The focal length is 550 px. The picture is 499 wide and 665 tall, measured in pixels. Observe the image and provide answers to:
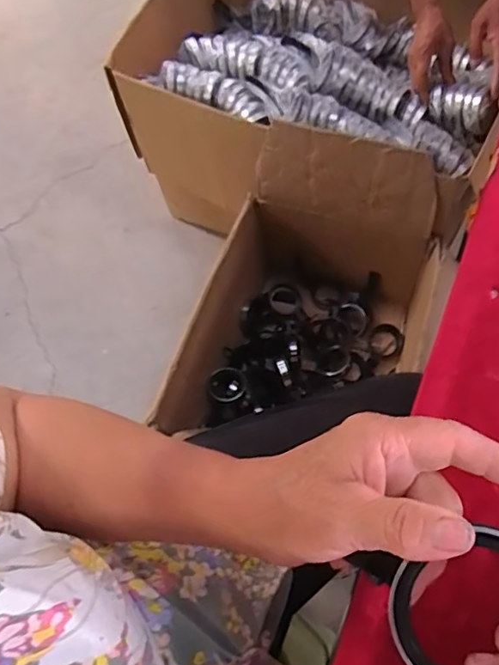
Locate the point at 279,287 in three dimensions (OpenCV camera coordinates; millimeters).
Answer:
(80, -90, 1251)

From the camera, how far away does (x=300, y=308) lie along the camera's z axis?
1.237 metres

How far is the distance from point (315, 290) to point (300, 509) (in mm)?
1070

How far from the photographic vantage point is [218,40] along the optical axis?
1124 millimetres

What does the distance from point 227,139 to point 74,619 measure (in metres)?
0.938

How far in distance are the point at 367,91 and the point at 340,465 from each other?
37.74 inches

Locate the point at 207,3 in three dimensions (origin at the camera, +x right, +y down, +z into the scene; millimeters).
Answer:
(-70, -705, 1341)

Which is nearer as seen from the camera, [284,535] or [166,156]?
[284,535]

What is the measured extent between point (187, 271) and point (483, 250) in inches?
40.32

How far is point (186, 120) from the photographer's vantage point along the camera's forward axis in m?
1.092

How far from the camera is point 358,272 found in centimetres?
119.9

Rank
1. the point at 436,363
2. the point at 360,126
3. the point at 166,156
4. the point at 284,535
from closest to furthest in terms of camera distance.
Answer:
the point at 284,535 < the point at 436,363 < the point at 360,126 < the point at 166,156

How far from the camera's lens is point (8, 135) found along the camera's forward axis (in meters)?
1.648

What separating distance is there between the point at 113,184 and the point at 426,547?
4.575 feet

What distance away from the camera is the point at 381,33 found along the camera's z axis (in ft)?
4.143

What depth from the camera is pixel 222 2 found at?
1333 millimetres

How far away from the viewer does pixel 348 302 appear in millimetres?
1186

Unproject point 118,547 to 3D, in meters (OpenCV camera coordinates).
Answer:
(-0.089, 0.156, 0.395)

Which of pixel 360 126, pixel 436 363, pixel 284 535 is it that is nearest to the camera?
pixel 284 535

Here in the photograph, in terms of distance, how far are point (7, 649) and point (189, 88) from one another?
1004 millimetres

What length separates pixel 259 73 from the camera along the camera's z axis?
3.632 ft
